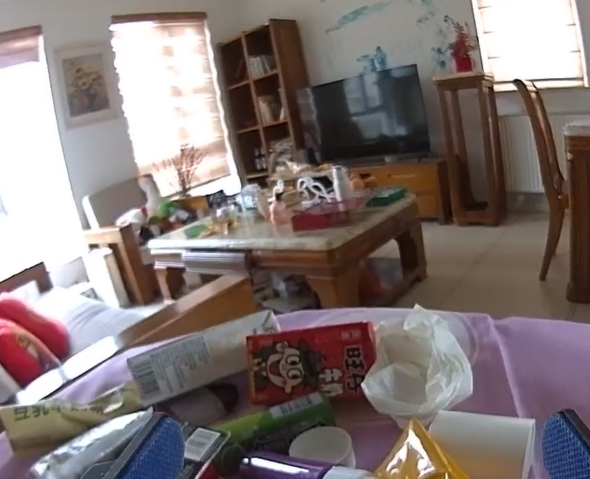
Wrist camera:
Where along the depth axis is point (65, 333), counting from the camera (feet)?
5.6ft
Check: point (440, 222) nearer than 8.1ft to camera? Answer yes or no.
No
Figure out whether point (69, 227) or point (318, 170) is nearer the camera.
Point (318, 170)
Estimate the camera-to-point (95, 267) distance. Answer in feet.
10.6ft
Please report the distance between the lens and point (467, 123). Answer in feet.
10.6ft
